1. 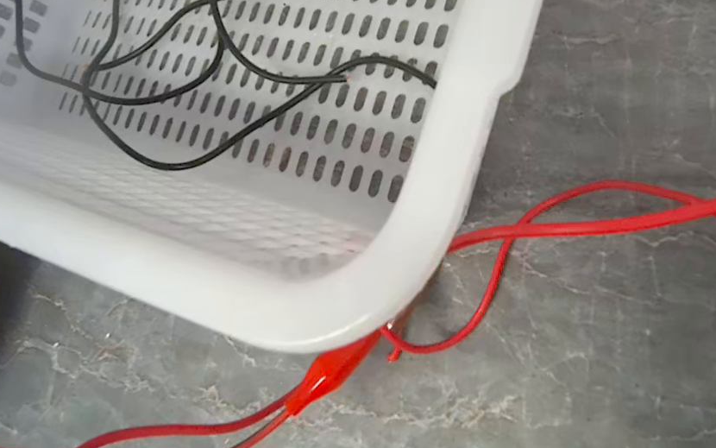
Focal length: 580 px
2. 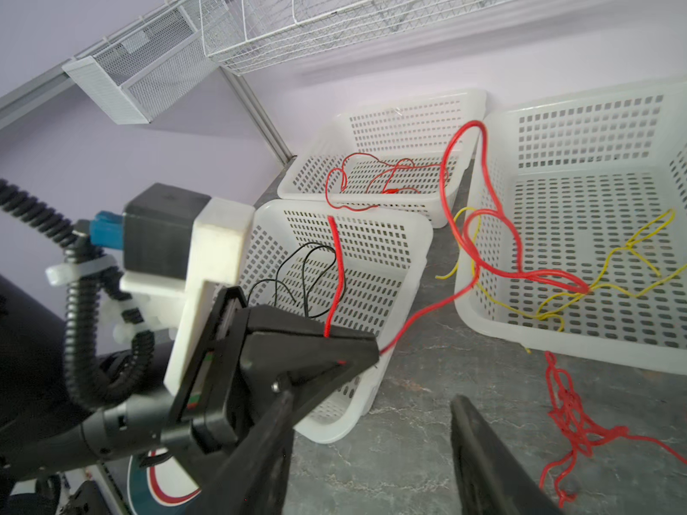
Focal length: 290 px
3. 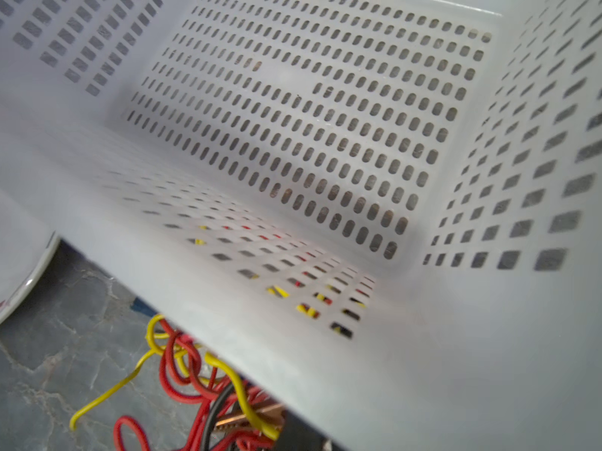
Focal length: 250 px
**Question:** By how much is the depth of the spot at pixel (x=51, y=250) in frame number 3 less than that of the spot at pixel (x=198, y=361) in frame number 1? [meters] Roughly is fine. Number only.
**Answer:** 0.08

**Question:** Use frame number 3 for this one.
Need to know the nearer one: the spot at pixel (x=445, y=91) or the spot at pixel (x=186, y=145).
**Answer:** spot at pixel (x=445, y=91)

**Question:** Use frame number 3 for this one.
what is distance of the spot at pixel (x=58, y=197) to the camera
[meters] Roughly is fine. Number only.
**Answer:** 0.08

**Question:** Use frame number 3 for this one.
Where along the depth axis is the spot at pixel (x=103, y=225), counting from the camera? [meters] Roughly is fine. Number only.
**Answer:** 0.07

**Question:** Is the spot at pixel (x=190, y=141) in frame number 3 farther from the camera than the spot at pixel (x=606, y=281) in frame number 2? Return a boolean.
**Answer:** false

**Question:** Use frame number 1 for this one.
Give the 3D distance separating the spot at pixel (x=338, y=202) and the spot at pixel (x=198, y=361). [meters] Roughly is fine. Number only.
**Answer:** 0.09

